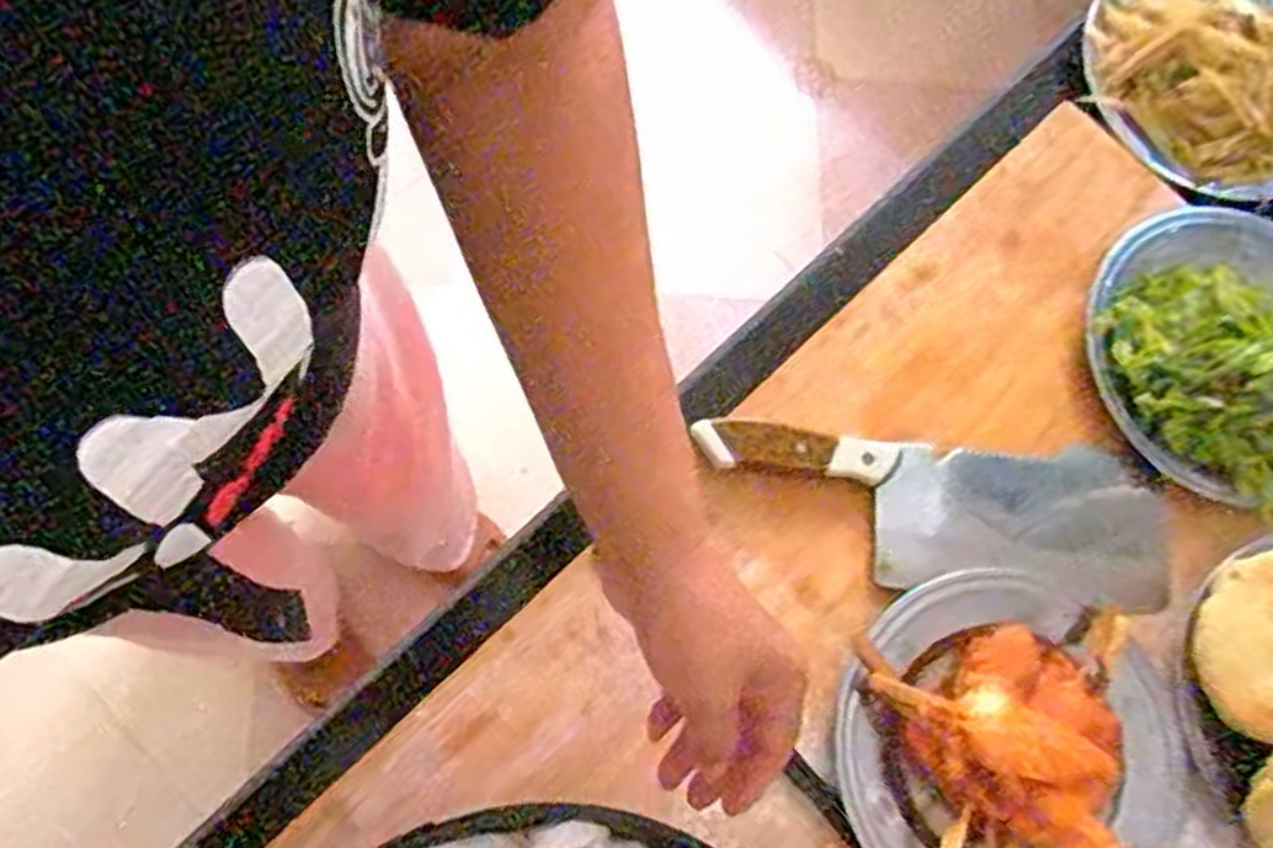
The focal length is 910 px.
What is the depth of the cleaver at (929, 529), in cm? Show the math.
Edges: (710, 465), (1166, 511)
True span ~ 28.1 cm
Span in the image = sqrt((1166 - 710)**2 + (511 - 465)**2) = 458 px
Depth = focal length * true span / span in the image = 910 * 28.1 / 458 = 55.8 cm
